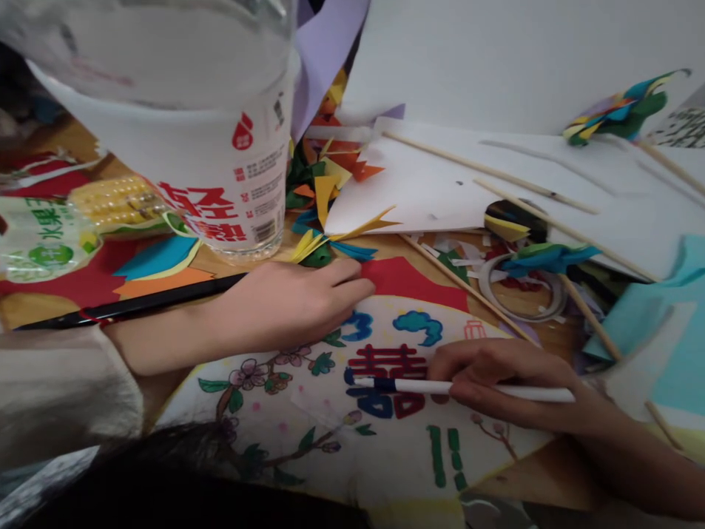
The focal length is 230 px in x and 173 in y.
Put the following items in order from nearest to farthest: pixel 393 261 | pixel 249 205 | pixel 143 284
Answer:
pixel 249 205
pixel 143 284
pixel 393 261

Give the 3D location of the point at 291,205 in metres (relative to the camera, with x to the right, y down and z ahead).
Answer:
(-0.052, -0.066, 0.193)

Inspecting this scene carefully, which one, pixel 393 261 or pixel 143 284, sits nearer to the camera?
pixel 143 284

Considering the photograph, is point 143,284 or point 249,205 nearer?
point 249,205

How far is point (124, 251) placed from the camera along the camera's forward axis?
0.539 feet

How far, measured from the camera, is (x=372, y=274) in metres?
0.218

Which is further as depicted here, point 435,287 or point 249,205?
point 435,287

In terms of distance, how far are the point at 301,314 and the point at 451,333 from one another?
14.3cm

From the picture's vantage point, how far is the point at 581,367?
248 millimetres

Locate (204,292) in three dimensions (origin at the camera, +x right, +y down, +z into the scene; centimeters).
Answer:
(-11.1, 2.8, 16.1)

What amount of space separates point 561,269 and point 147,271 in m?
0.344

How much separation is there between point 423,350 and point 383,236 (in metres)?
0.137

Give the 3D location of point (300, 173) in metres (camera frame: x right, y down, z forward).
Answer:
(-0.042, -0.097, 0.187)

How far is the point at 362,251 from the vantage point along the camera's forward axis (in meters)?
0.207

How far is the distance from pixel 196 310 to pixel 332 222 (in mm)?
141

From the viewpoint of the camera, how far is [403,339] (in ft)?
0.649

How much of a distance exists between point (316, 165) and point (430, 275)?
0.164m

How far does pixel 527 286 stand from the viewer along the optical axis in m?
0.264

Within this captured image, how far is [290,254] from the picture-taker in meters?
0.199

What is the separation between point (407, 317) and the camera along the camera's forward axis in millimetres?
207

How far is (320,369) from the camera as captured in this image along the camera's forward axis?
0.170 meters

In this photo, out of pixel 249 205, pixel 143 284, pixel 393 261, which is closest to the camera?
pixel 249 205

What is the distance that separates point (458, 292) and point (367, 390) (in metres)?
0.140
